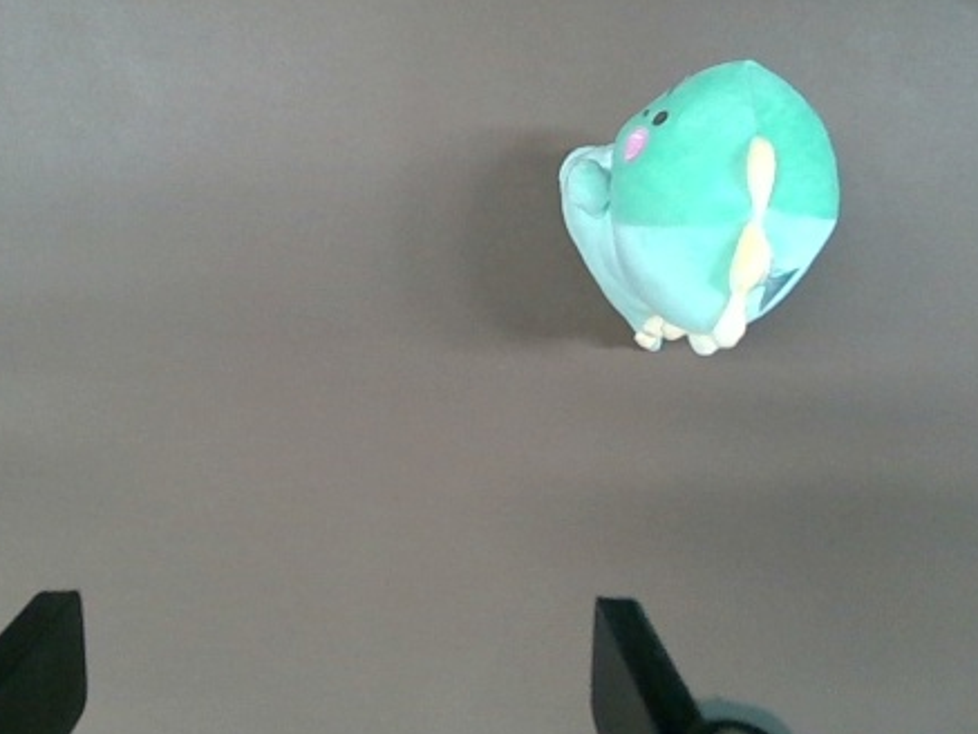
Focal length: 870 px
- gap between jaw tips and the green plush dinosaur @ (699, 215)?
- My estimate: 28.6 centimetres.
